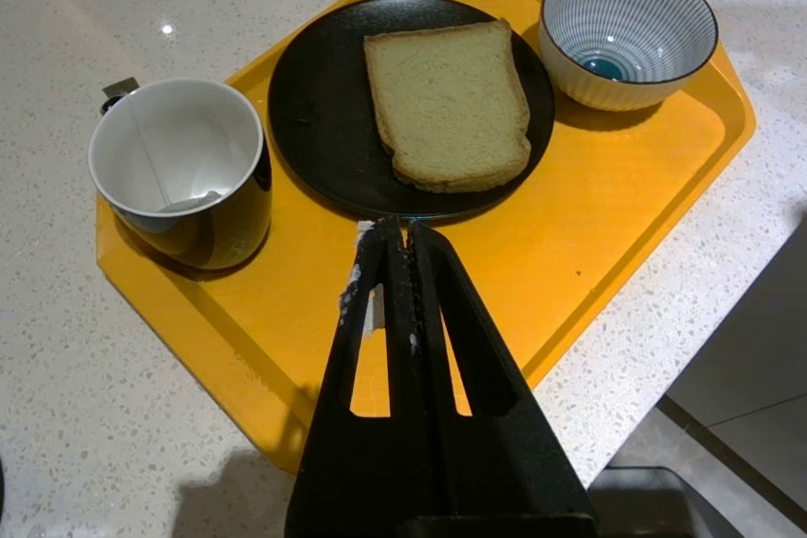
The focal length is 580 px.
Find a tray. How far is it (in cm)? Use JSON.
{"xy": [553, 248], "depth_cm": 37.8}
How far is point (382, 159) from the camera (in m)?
0.40
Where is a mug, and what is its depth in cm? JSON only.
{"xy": [176, 150], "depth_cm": 34.9}
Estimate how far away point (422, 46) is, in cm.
42.4
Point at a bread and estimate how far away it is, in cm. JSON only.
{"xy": [450, 105], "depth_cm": 40.4}
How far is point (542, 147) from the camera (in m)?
0.39
